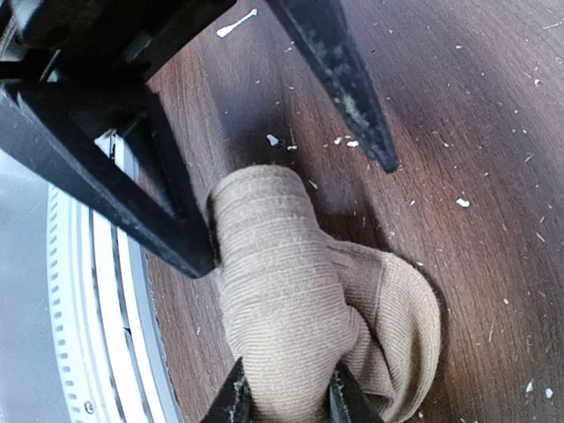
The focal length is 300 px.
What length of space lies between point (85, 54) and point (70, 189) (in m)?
0.04

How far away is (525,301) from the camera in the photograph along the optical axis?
0.261 ft

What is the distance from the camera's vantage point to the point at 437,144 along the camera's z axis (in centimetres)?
10.5

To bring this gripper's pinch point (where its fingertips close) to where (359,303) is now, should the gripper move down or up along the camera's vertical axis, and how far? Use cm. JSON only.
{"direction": "up", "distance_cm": 2.4}

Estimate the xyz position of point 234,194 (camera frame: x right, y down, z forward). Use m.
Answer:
(-0.014, -0.004, 0.082)

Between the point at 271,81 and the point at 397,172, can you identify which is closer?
the point at 397,172

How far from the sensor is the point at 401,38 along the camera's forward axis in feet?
0.40

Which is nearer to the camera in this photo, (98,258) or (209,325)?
(209,325)

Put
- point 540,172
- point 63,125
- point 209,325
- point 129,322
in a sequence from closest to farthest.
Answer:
point 63,125 → point 540,172 → point 209,325 → point 129,322

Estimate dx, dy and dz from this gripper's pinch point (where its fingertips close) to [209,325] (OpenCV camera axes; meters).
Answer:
(-0.037, -0.001, 0.037)

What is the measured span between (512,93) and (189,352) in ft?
0.62

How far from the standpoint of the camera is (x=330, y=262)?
8.0cm

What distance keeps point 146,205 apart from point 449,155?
106 millimetres

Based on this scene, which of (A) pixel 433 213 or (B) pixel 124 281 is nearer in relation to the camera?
(A) pixel 433 213

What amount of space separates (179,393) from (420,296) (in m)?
0.12

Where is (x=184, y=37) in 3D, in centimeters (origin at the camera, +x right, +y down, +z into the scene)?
(-3.7, -6.3, 9.3)

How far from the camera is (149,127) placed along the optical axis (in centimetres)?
9.9

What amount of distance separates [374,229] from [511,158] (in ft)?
0.20

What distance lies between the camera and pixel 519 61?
9.4 centimetres

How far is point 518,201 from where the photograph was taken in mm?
88

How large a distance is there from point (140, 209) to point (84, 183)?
0.056 feet

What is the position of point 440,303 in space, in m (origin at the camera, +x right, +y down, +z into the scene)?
(0.054, 0.033, 0.093)

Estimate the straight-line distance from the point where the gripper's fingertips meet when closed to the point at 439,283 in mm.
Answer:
60

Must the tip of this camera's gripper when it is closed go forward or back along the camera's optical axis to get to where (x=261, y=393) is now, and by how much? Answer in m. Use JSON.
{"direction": "back", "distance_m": 0.026}

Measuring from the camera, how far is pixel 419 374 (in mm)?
85

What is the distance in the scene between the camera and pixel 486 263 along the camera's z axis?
89 mm

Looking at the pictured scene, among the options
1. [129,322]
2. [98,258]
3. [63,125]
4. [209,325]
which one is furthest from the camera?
[98,258]
